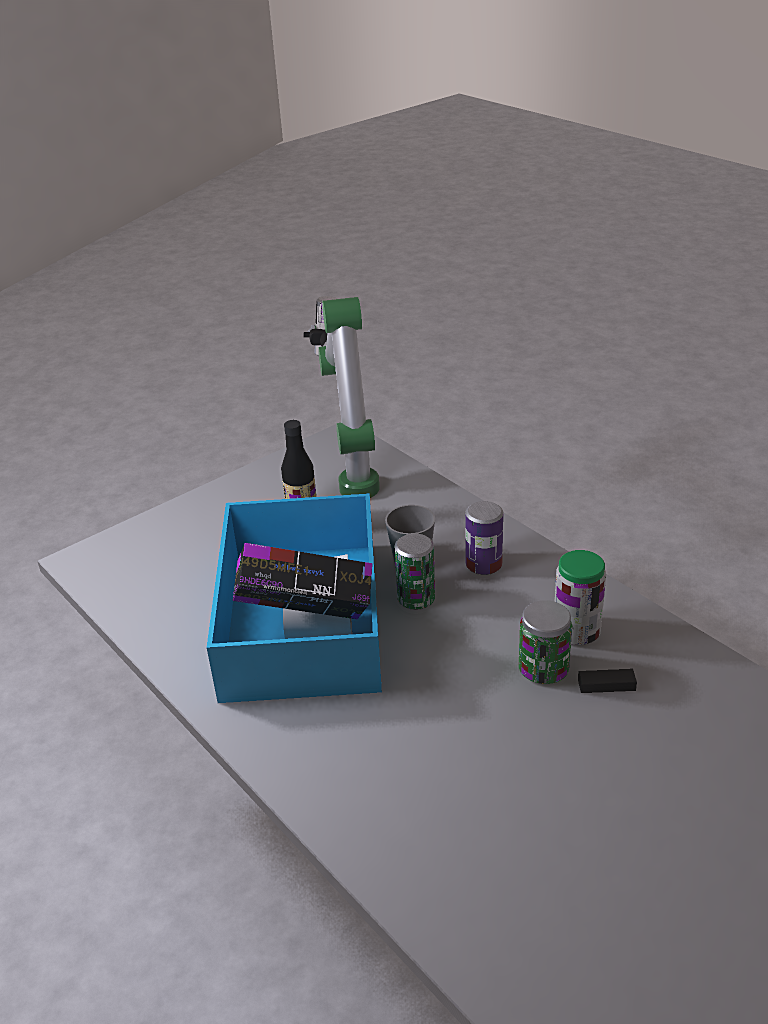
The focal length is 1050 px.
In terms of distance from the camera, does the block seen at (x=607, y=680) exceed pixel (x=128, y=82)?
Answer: no
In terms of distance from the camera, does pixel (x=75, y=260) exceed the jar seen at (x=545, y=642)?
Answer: yes
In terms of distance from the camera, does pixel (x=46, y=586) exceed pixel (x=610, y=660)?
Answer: yes
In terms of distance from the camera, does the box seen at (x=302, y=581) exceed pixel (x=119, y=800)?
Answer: no
